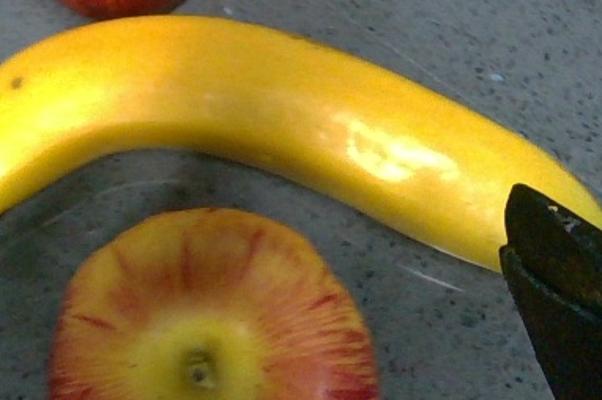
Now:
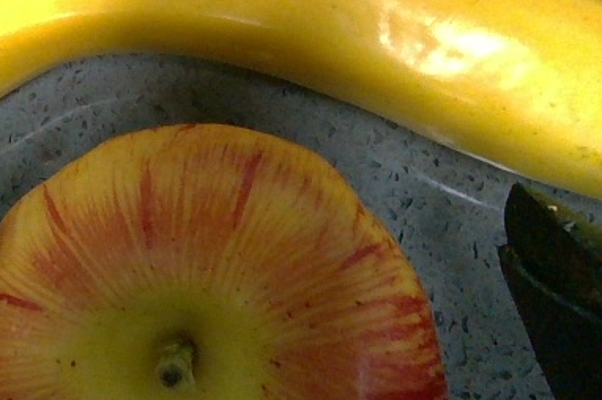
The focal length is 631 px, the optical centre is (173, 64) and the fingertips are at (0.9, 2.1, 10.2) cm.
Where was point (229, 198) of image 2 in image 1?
[239, 259]
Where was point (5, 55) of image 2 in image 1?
[69, 148]
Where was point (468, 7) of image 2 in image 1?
[412, 131]
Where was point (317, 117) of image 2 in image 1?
[302, 204]
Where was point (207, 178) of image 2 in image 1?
[225, 245]
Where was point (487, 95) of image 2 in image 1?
[424, 195]
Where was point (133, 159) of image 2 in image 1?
[175, 230]
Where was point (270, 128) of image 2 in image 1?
[266, 211]
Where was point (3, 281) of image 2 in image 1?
[87, 309]
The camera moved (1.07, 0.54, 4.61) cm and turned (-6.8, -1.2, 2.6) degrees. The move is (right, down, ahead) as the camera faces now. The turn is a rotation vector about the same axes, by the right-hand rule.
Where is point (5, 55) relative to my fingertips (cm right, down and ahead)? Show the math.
Match in image 1: (69, 148)
Lens distortion: small
Corrected for the turn = (69, 148) rotated by (6.8, 1.2, -2.6) degrees = (86, 77)
Disparity in x = 86 - 5 = 81 px
Pixels from centre = 86 - 173 = -87 px
Depth = (focal length × move right - pixels from centre × move ahead) / disparity = (631 × 1.07 - (-87) × 4.61) / 81 = (675.17 - (-401.07)) / 81 = 1076.24 / 81 = 13.3 cm
Right of the camera = (x - centre x) × depth / focal length = (5 - 173) × 13.3 / 631 = -3.5 cm
Down from the camera = (y - centre y) × depth / focal length = (55 - 64) × 13.3 / 631 = -0.2 cm
Offset = (right, down, depth) - fingertips = (-3.5, -0.2, 13.3) - (0.9, 2.1, 10.2) = (-4.4, -2.3, 3.1) cm
Is that point where the fingertips would close? no
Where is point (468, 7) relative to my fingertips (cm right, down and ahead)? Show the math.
Match in image 1: (412, 131)
Lens distortion: small
Corrected for the turn = (412, 131) rotated by (6.8, 1.2, -2.6) degrees = (427, 45)
Disparity in x = 427 - 468 = -41 px
Pixels from centre = 427 - 173 = 254 px
Depth = (focal length × move right - pixels from centre × move ahead) / disparity = (631 × 1.07 - 254 × 4.61) / (-41) = (675.17 - 1170.94) / (-41) = -495.77 / (-41) = 12.1 cm
Right of the camera = (x - centre x) × depth / focal length = (468 - 173) × 12.1 / 631 = 5.7 cm
Down from the camera = (y - centre y) × depth / focal length = (7 - 64) × 12.1 / 631 = -1.1 cm
Offset = (right, down, depth) - fingertips = (5.7, -1.1, 12.1) - (0.9, 2.1, 10.2) = (4.8, -3.2, 1.9) cm
Is that point where the fingertips would close? no
